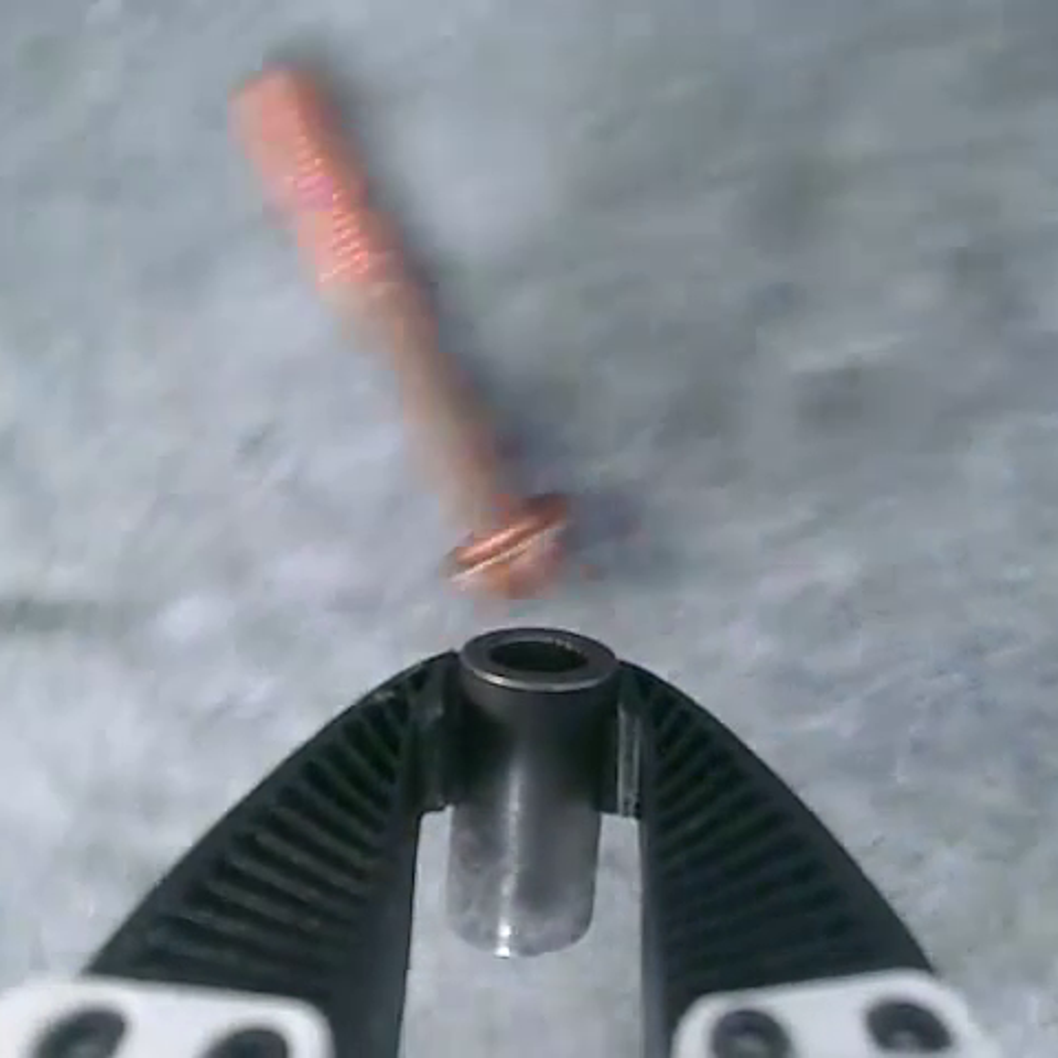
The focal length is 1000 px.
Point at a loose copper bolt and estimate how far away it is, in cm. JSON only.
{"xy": [393, 307], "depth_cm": 13.4}
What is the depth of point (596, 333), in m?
0.137
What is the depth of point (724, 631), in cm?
15.5
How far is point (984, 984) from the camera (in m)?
0.180
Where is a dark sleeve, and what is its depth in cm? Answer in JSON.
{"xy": [525, 849], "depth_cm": 11.3}
